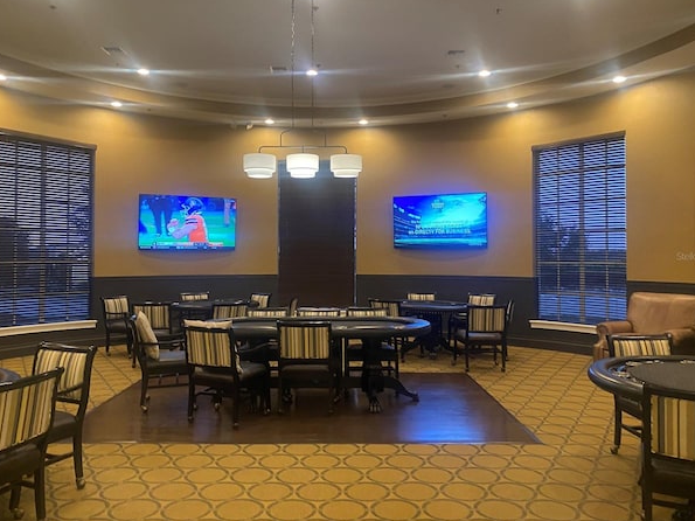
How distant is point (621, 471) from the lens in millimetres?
3628

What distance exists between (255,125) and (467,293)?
16.3ft

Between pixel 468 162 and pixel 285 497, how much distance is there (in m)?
7.43

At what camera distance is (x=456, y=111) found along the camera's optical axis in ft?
29.7

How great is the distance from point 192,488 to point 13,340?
592 cm

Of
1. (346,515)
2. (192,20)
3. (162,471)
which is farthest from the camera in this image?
(192,20)

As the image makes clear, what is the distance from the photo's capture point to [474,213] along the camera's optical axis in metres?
9.25

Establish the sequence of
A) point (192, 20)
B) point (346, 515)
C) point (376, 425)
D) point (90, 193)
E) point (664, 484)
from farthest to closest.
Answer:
point (90, 193), point (192, 20), point (376, 425), point (346, 515), point (664, 484)

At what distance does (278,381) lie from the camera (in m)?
5.01

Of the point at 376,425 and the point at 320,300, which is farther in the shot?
the point at 320,300

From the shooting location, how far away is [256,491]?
10.8ft

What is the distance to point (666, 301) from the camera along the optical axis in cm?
660

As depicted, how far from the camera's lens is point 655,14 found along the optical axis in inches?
231

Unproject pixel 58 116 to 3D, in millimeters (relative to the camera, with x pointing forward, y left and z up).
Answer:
(8280, 4507, 2254)

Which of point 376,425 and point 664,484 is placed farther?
point 376,425

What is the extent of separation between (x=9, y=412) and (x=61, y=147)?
706 cm

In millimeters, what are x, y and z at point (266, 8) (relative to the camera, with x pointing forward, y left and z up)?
(5869, 894, 2791)

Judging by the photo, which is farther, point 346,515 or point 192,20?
point 192,20

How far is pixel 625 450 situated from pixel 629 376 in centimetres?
116

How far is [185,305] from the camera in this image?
25.8 ft

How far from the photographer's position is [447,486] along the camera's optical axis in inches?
133

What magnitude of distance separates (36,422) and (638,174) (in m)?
7.66

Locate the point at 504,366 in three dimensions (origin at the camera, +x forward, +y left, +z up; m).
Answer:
(6.95, -2.04, -1.38)
